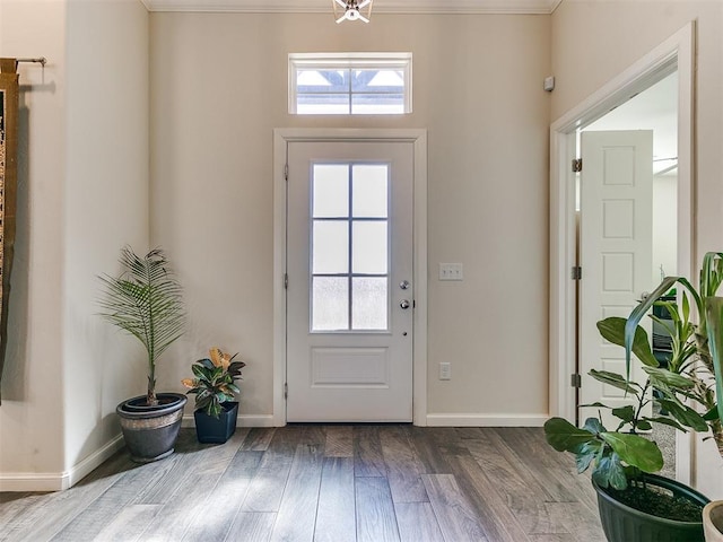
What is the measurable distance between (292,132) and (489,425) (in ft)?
8.20

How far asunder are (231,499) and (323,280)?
142 cm

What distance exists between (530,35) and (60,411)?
3729 millimetres

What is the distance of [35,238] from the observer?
1950mm

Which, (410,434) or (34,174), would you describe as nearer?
(34,174)

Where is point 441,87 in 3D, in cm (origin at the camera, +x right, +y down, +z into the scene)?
(57, -131, 275)

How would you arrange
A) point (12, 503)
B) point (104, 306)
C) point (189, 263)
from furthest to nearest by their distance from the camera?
point (189, 263)
point (104, 306)
point (12, 503)

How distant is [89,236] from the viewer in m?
2.16

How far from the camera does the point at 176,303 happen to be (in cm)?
271

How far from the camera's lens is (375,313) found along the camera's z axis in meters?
2.77

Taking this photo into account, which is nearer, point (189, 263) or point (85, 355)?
point (85, 355)

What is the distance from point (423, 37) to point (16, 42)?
2377 millimetres

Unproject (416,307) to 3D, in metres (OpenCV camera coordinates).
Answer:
(0.39, 0.26, 2.74)

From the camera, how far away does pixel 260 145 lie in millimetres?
2732

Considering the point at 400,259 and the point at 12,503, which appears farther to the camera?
the point at 400,259

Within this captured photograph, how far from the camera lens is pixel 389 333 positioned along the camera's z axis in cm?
276

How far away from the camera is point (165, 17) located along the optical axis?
8.92ft

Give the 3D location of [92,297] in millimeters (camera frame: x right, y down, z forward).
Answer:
(-1521, 150, 2174)

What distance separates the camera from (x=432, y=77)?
9.02 feet

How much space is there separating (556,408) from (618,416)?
1.33 metres

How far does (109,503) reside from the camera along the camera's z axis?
6.08 ft

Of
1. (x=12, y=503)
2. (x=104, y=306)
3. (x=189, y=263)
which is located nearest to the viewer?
(x=12, y=503)

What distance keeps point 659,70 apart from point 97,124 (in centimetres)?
294
